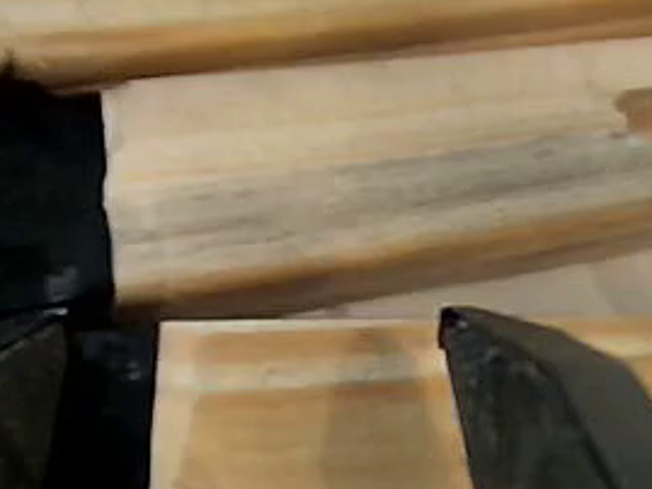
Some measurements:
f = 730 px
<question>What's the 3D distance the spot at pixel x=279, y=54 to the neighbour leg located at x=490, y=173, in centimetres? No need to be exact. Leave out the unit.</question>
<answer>4</answer>
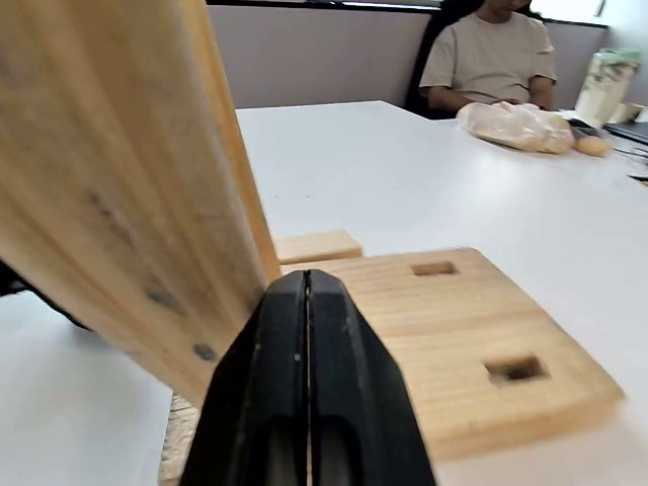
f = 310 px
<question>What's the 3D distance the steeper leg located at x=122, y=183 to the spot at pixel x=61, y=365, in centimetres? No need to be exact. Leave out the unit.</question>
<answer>19</answer>
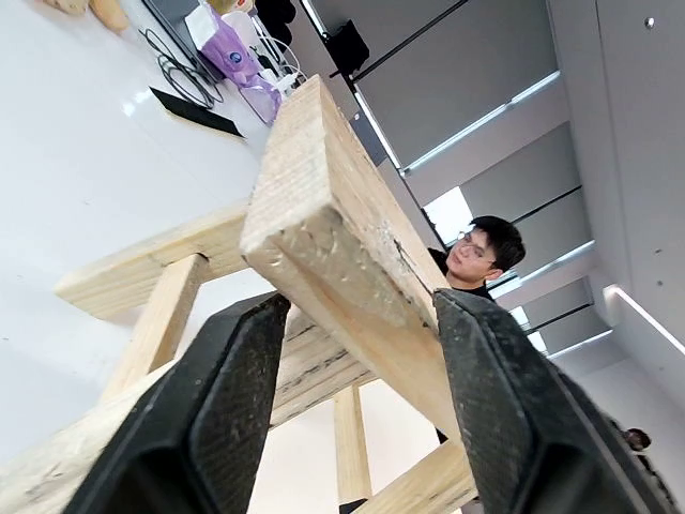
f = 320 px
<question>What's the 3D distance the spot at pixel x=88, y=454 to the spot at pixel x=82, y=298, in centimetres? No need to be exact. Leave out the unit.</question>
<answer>15</answer>
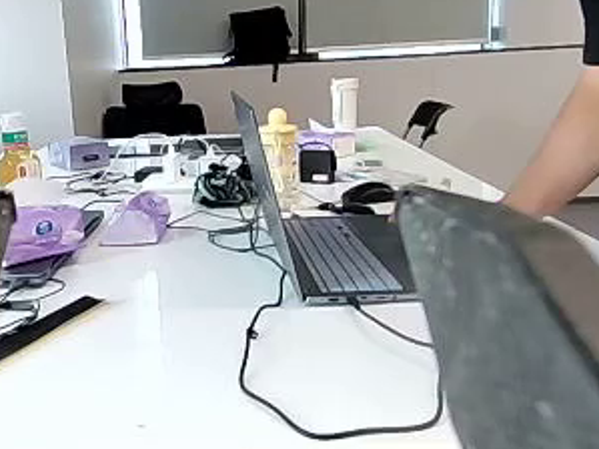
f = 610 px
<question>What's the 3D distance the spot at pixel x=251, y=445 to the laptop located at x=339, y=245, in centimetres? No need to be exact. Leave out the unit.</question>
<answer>41</answer>
